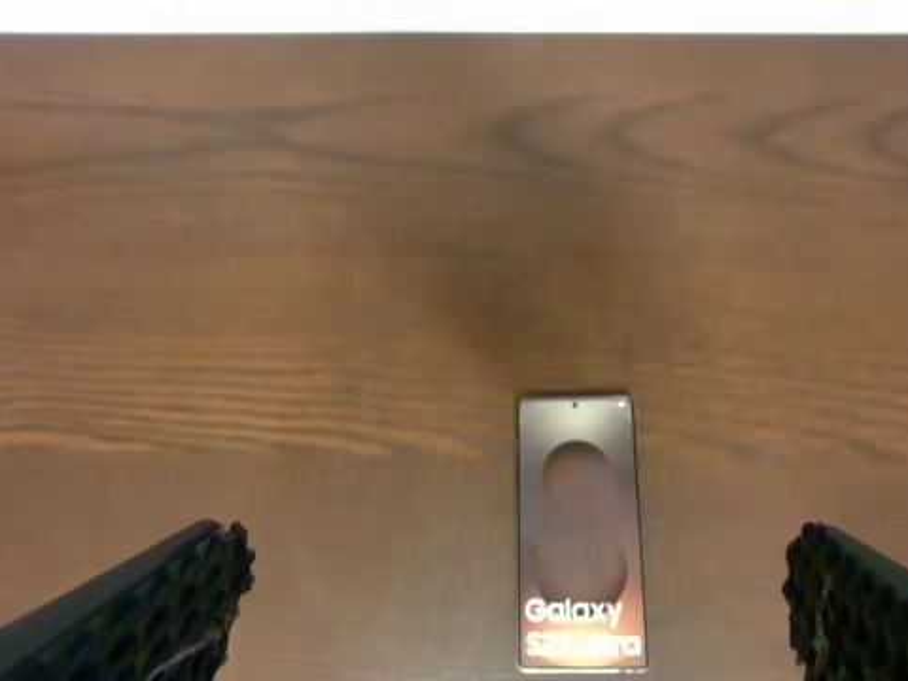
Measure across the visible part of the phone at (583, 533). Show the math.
True span ~ 7.5 cm
Edge pixels: (519, 534), (641, 533)
Apparent span = sqrt((641 - 519)**2 + (534 - 533)**2) = 122 px
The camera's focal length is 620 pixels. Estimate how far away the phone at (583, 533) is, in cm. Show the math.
Depth = focal length * true span / apparent span = 620 * 7.5 / 122 = 38.1 cm
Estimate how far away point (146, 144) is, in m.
0.478
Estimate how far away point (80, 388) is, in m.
0.418
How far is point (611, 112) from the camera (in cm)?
48.4
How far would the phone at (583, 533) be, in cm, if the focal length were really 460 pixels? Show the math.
Depth = focal length * true span / apparent span = 460 * 7.5 / 122 = 28.3 cm
